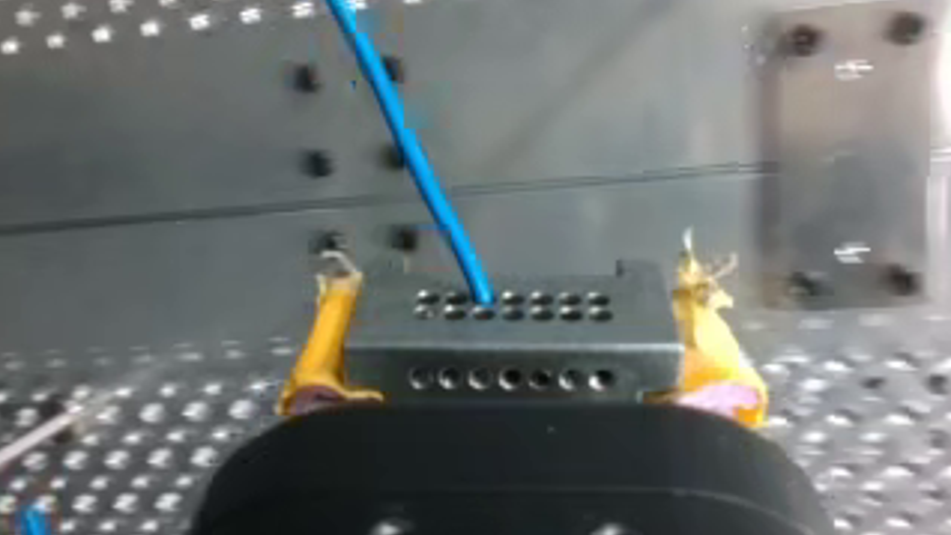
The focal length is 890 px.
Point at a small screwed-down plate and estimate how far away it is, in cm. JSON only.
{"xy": [847, 82], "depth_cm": 29.0}
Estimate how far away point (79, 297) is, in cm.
36.5
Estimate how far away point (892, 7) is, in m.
0.282
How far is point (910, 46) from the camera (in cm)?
28.4
